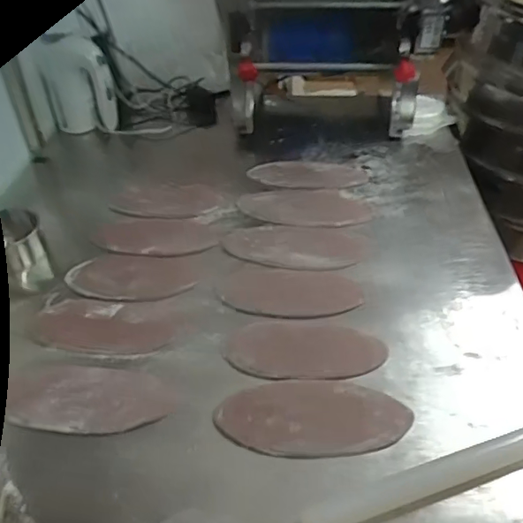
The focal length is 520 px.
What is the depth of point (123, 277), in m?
0.707
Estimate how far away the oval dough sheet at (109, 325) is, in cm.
64.6
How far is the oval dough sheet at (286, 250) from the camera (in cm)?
75.6
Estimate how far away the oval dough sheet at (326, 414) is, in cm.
53.9
